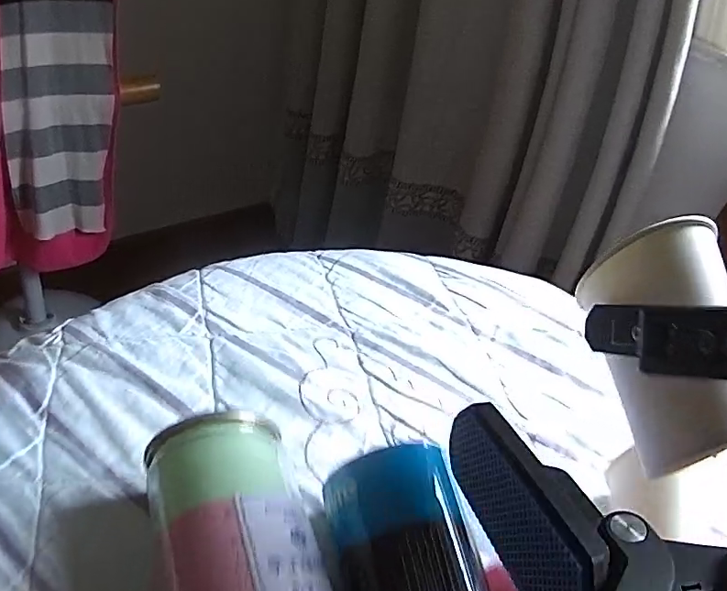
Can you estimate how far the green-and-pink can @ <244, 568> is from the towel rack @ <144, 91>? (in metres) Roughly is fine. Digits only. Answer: 0.92
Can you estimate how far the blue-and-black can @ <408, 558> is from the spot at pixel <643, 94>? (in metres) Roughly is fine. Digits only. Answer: 0.74
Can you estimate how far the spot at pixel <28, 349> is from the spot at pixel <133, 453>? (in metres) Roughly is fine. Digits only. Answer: 0.12
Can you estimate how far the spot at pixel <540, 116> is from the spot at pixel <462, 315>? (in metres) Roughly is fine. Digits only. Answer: 0.56
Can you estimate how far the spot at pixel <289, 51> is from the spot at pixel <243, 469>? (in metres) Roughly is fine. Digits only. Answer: 1.35
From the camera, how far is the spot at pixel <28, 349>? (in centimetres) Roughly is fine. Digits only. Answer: 32
